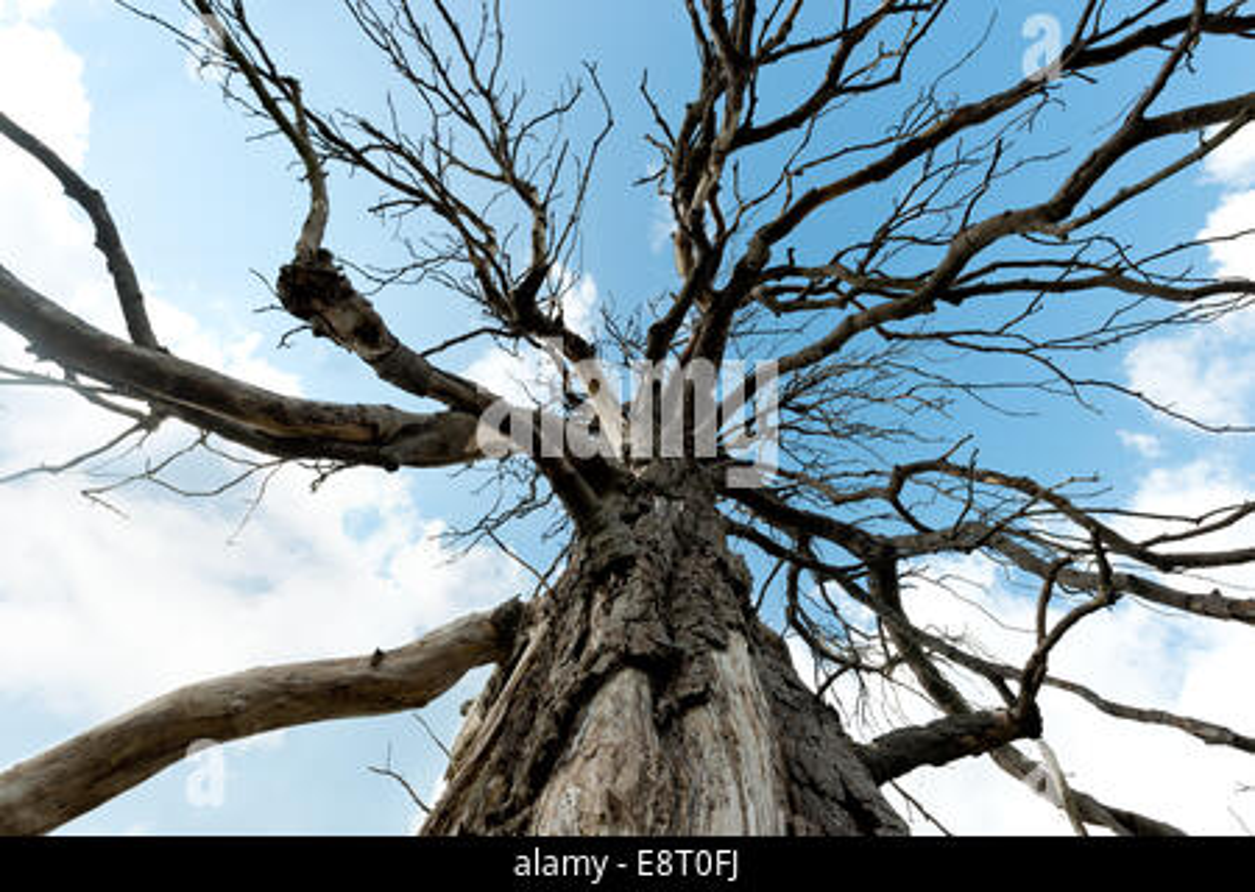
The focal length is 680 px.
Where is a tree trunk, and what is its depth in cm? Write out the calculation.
Pixel: (653, 703)
Endpoints: (486, 692), (838, 720)
Apparent size = √((838 − 486)² + (720 − 692)²) = 353 px
Real size ≈ 80.0 cm
Distance = focal length × real size ÷ apparent size = 680 × 80.0 ÷ 353 = 154.1 cm
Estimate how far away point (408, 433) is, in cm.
211.6
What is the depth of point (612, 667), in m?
1.548
